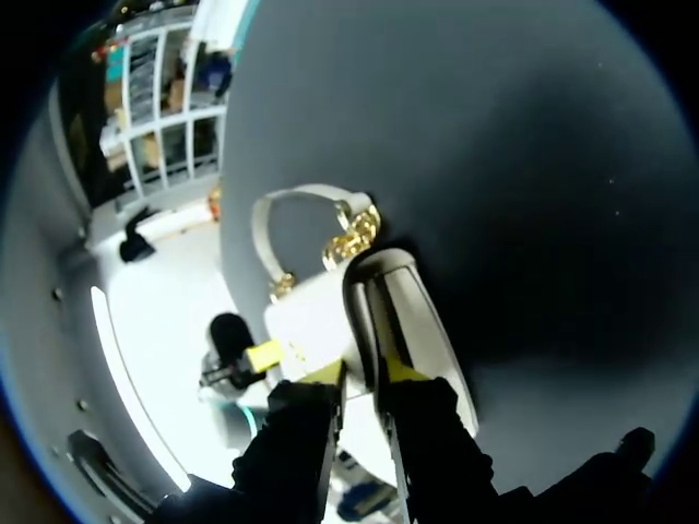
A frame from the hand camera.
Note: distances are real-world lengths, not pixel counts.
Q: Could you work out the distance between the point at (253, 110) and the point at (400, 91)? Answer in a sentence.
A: The straight-line distance between the point at (253, 110) and the point at (400, 91) is 20.2 centimeters.
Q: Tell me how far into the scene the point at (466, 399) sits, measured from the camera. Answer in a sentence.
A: Seen from the camera, the point at (466, 399) lies at a depth of 11.4 centimeters.
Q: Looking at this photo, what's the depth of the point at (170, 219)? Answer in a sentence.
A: The distance between the lens and the point at (170, 219) is 228.4 centimeters.
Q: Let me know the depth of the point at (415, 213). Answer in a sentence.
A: The camera is separated from the point at (415, 213) by 10.6 centimeters.
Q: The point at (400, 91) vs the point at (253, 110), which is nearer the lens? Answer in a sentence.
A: From the camera's viewpoint, the closer of the point at (400, 91) and the point at (253, 110) is the point at (400, 91).
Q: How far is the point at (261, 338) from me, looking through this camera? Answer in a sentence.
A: The distance between the camera and the point at (261, 338) comes out to 61.7 centimeters.
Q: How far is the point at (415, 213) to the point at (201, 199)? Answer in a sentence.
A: In the real scene, the point at (415, 213) and the point at (201, 199) are separated by 358.1 centimeters, point to point.
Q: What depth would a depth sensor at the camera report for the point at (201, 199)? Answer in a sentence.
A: Relative to the camera, the point at (201, 199) sits at a depth of 265.8 centimeters.
